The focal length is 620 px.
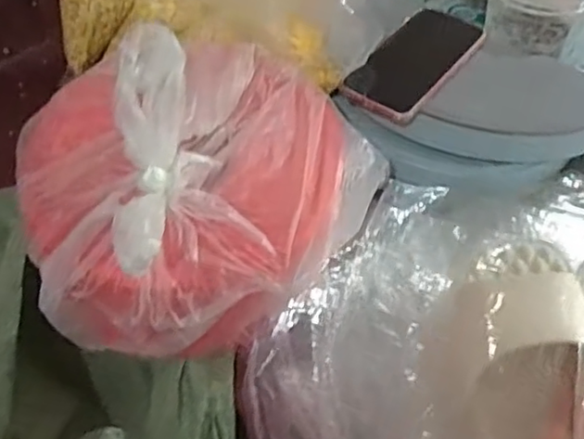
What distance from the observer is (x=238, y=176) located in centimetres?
50.4

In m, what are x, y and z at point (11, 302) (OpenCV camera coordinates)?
(-0.269, 0.079, 0.604)

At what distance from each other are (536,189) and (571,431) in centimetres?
27.5

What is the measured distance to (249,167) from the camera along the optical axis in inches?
20.14

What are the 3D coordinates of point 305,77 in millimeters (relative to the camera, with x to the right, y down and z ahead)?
(13, -132, 576)

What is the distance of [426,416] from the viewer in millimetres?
476

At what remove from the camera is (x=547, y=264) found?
1.706 feet

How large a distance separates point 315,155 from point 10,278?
319mm

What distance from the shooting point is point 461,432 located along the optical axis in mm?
459

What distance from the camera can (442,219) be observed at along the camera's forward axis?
1.849 ft

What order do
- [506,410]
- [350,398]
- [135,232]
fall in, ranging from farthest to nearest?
[350,398] > [506,410] > [135,232]

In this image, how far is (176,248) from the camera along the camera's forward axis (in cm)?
43.1

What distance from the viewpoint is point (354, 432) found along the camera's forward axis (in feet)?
1.58

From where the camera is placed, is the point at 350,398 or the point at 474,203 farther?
the point at 474,203

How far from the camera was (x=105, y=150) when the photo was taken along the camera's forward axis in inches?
18.03

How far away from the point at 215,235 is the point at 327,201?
9.6 centimetres

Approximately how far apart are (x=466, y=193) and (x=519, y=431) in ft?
0.78

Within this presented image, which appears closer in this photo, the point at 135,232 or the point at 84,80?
the point at 135,232

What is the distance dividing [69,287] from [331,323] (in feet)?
0.68

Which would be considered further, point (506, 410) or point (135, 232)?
point (506, 410)

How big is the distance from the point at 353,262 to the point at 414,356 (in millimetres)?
96

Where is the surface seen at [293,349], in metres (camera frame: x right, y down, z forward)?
(0.002, 0.105, 0.508)

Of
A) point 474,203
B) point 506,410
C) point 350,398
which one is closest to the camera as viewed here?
point 506,410
